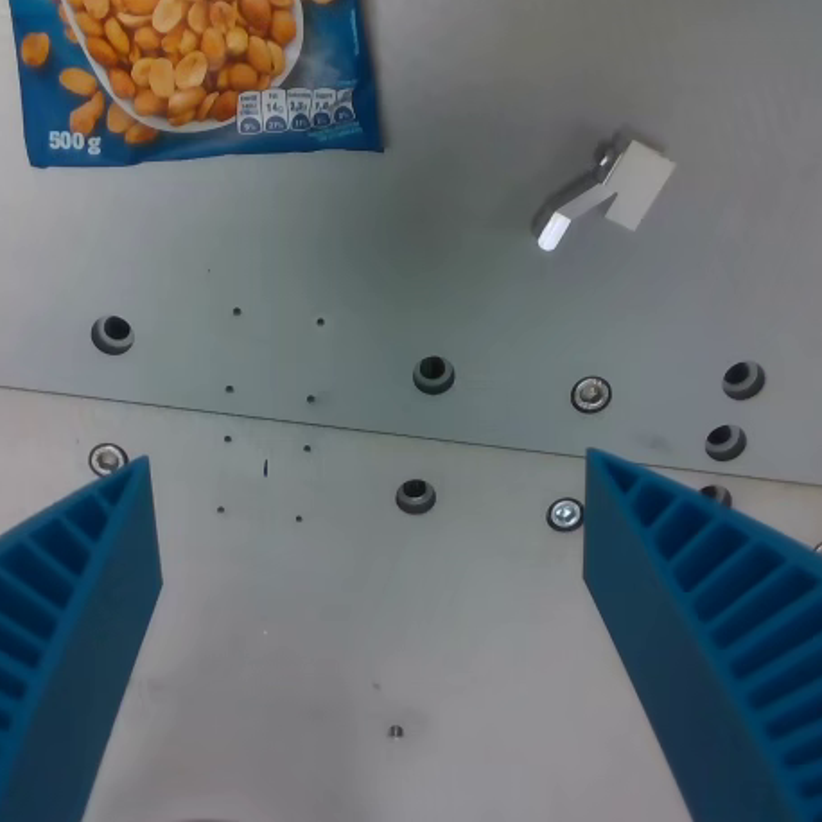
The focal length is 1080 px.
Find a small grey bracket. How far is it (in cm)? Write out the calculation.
Position in the image: (630, 174)
Edges: (580, 178), (632, 230)
Size in pixels = √((632 - 580)² + (230 - 178)²) = 74 px
Actual size ≈ 2.4 cm
Distance = focal length · actual size / size in pixels = 1080 · 2.4 / 74 = 35.0 cm
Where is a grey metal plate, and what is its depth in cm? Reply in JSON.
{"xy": [778, 78], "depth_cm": 34.5}
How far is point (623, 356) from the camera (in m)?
0.386
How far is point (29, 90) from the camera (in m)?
0.344
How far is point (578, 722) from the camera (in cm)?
45.4
